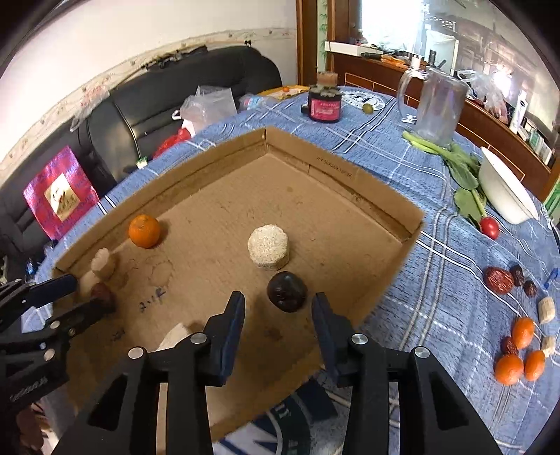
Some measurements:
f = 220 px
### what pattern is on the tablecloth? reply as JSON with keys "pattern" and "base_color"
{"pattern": "floral", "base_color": "blue"}

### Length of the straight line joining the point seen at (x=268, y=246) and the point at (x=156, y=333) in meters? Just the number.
0.11

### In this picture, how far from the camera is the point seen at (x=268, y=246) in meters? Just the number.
0.15

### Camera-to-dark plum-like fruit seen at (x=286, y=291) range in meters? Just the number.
0.13

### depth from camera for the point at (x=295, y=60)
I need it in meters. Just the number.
1.09

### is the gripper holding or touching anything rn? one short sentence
The right-hand gripper's fingers look open with nothing gripped between them, though a second black gripper at the left edge is right up against a dark round item.

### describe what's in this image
A black gripper reaches over an open brown box with a few small round items in it, on a table with a blue floral cloth, with more small items, green leafy stalks, a clear pitcher and a white bowl to the right.

